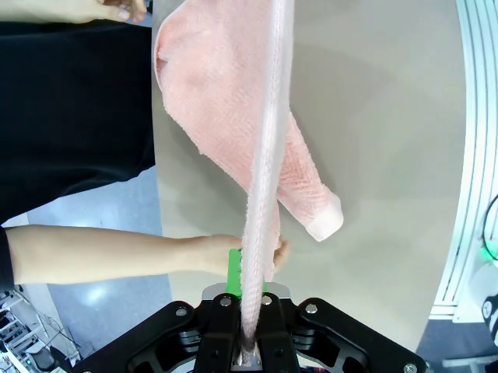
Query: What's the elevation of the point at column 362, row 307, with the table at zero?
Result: 0.000 meters
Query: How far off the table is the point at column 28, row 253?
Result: 0.313 meters
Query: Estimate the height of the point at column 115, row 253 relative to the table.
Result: 0.214 meters
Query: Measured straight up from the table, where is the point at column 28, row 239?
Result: 0.303 meters
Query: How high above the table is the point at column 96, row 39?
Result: 0.129 meters
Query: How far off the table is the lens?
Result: 0.480 meters
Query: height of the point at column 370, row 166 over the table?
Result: 0.000 meters
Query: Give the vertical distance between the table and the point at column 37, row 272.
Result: 0.309 meters
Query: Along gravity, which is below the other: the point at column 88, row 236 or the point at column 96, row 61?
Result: the point at column 96, row 61
